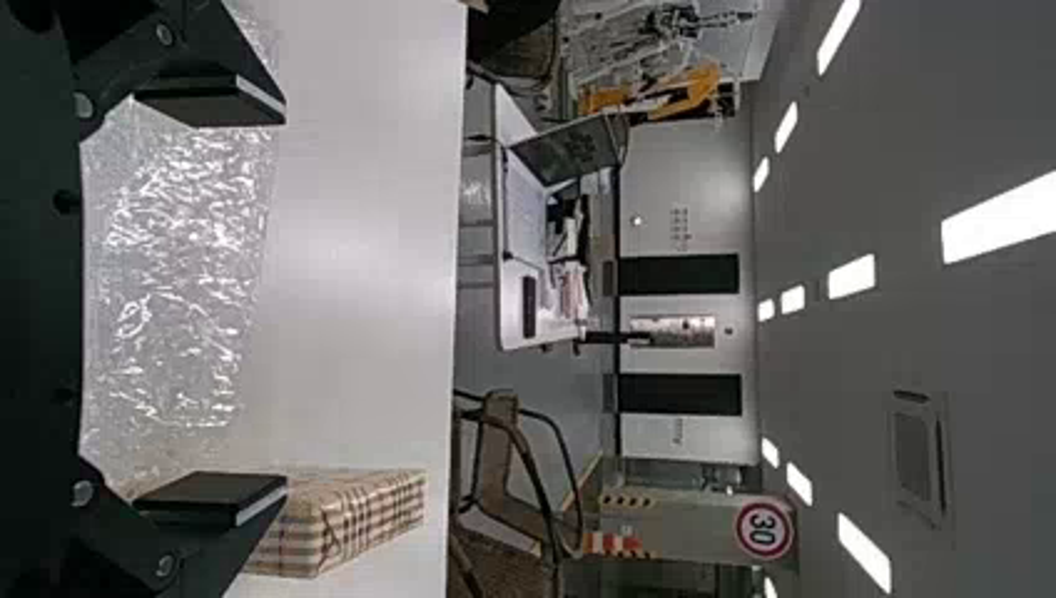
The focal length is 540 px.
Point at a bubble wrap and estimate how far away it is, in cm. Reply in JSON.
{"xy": [178, 180], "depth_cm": 25.0}
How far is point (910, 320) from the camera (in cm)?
377.1
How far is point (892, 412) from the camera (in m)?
4.062
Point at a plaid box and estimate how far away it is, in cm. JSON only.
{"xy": [349, 509], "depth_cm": 23.7}
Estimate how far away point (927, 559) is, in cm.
353.7
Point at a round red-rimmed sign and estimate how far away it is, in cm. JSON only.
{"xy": [763, 529], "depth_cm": 436.1}
